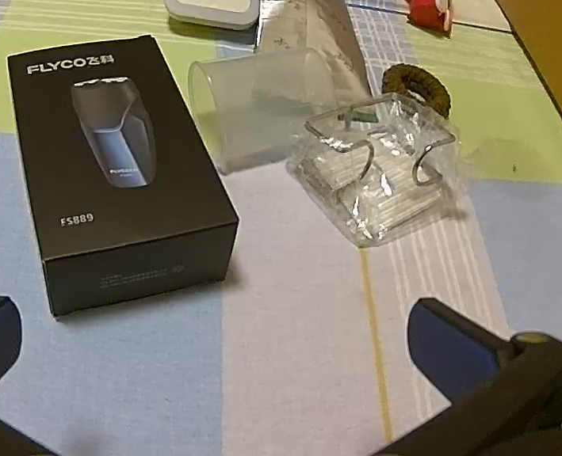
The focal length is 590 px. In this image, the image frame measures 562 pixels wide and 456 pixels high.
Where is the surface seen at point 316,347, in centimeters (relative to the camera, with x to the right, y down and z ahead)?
(1.6, 5.3, 26.0)

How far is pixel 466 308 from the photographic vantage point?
11.44 inches

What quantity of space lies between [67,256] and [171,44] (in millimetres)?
201

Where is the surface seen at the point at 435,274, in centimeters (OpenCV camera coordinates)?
(8.0, 2.5, 29.9)

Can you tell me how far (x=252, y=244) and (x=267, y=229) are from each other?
0.040ft

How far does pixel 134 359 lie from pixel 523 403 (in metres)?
0.19

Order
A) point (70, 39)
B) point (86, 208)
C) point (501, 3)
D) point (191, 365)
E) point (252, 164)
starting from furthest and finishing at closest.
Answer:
point (501, 3), point (70, 39), point (252, 164), point (191, 365), point (86, 208)

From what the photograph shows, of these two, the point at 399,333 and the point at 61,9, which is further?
the point at 61,9

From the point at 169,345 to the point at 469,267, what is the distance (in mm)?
163

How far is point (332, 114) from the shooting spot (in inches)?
12.49

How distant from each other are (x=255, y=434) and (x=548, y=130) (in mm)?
304

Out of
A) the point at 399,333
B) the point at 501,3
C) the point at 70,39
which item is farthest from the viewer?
the point at 501,3

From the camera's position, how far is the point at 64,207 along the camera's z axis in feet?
0.72

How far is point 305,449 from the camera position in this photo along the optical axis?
232 mm

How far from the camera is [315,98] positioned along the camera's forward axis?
1.043ft

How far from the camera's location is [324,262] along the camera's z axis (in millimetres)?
289

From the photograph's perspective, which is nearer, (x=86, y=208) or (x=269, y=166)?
(x=86, y=208)

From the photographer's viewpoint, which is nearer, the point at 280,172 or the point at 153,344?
the point at 153,344

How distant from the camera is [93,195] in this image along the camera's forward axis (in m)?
0.23

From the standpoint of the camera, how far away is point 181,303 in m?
0.26

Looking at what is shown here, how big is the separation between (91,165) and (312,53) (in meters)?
0.15

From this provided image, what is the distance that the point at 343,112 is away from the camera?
32.0 cm

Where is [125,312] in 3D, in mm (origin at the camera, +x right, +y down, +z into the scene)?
(-66, 37, 249)
